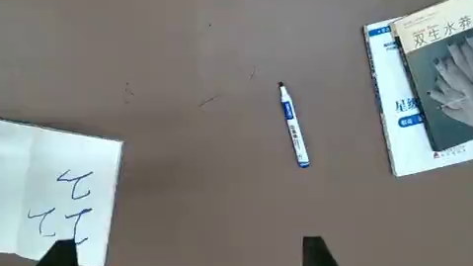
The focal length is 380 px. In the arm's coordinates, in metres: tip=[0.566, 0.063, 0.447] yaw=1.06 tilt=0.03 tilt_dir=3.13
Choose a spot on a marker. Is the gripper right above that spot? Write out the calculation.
Marker: pixel (286, 101)
Where the gripper would land: (214, 115)
Gap right in the image ≈ 0.110 m
Gap up in the image ≈ 0.021 m
Image right, in the arm's axes = (cos(yaw), sin(yaw)) = (cos(1.06), sin(1.06)) = (0.489, 0.872)
Image up, in the arm's axes = (-sin(yaw), cos(yaw)) = (-0.872, 0.489)
Move = gap right * image right + gap up * image up = 0.110 * (0.489, 0.872) + 0.021 * (-0.872, 0.489) = (0.035, 0.106) m
Target = tip + move = (0.566, 0.063) + (0.035, 0.106) = (0.601, 0.169) m
Length of the move = sqrt(0.035^2 + 0.106^2) = 0.112 m
Lined up (within 0.02 m)? 0.112 >= 0.02, so no
